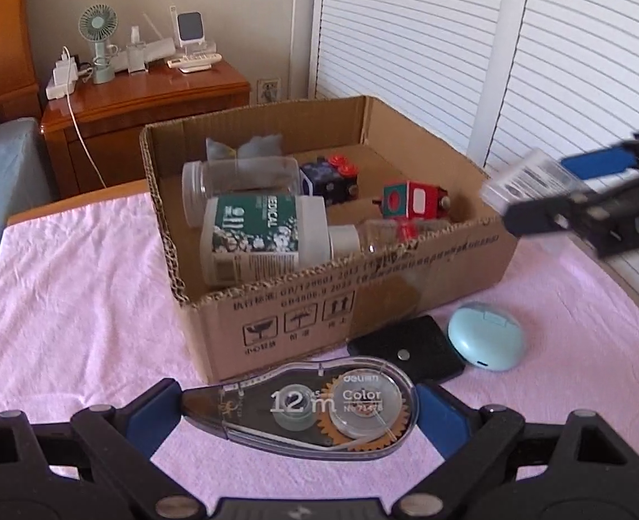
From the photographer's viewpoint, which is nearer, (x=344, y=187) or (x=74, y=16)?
(x=344, y=187)

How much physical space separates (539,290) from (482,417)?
273 millimetres

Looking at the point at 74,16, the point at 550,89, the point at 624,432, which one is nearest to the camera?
the point at 624,432

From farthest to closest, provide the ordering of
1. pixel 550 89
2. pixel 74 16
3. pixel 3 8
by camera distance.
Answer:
pixel 74 16 > pixel 3 8 > pixel 550 89

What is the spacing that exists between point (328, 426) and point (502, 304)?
238mm

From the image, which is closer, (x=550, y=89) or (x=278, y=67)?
(x=550, y=89)

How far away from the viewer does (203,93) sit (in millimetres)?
829

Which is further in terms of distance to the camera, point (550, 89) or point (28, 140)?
point (28, 140)

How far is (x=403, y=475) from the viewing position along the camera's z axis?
0.207 metres

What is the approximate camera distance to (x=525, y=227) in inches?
7.18

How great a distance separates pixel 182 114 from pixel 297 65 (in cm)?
59.9

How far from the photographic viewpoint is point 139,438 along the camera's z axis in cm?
10.3

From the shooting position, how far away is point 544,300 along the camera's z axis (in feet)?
1.057

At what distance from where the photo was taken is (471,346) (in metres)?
0.261

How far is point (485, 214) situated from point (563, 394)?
0.514ft

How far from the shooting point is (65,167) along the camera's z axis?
77.0 cm

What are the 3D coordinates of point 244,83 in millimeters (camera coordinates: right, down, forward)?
(-164, -399, 861)

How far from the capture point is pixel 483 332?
26.6 cm

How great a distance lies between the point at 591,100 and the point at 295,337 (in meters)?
0.552

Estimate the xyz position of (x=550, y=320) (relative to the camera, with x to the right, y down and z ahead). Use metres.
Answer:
(0.194, 0.047, 0.306)

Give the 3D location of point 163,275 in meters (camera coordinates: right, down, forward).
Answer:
(-0.121, 0.011, 0.307)

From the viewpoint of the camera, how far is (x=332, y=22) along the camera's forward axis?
109.9 centimetres

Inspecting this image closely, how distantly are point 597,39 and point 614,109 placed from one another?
4.12 inches
